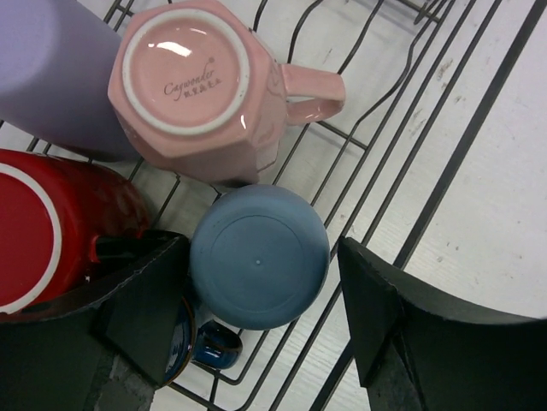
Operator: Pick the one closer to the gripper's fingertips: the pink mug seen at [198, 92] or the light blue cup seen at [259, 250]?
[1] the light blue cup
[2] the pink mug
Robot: 1
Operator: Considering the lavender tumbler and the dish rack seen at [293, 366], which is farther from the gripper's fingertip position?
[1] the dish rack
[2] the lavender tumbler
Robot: 1
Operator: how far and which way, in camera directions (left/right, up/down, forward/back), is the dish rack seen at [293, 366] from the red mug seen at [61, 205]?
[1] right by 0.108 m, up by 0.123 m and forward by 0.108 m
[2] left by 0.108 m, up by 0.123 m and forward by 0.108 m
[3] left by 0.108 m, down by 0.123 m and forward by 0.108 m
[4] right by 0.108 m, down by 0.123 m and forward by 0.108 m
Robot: 4
